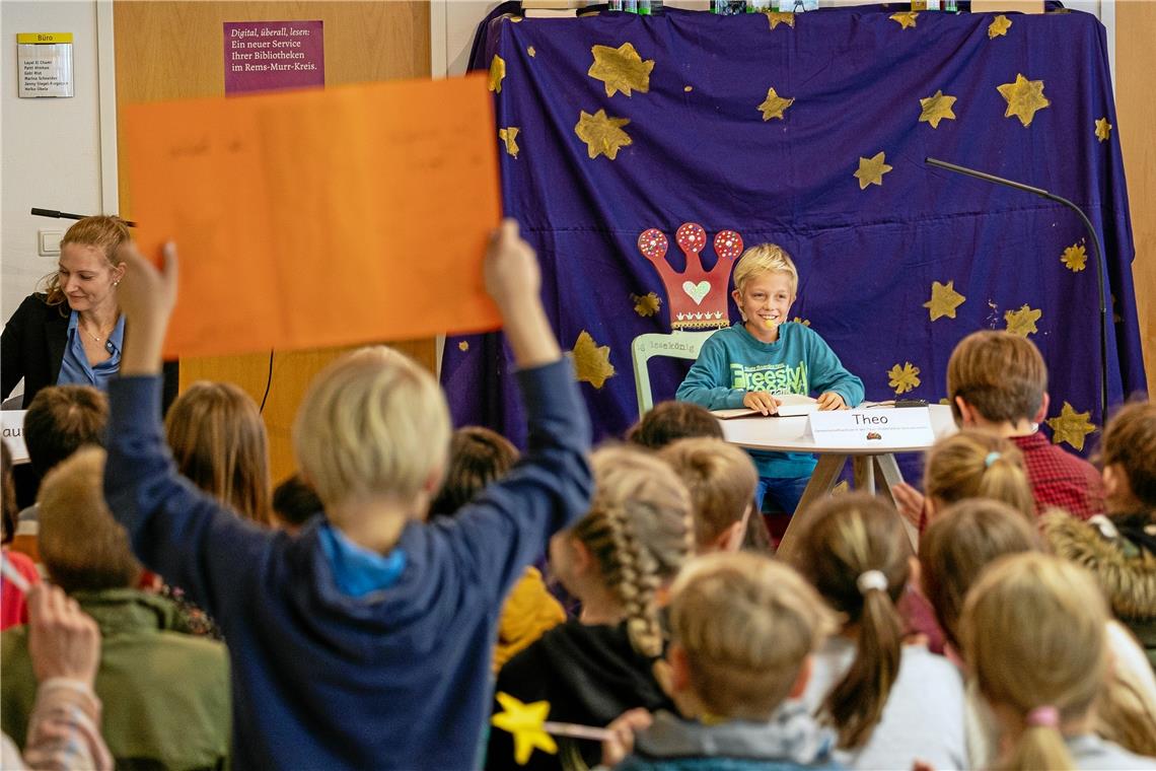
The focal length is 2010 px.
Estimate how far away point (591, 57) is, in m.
5.039
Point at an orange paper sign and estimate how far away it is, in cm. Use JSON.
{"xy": [320, 214], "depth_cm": 259.8}
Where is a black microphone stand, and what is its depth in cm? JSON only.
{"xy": [1097, 263], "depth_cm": 490.7}
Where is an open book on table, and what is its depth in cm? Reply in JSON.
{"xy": [785, 408], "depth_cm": 415.1}
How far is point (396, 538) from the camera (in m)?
2.497
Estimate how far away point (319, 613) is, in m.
2.458
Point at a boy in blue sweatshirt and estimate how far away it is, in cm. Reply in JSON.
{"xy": [770, 366], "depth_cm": 444.9}
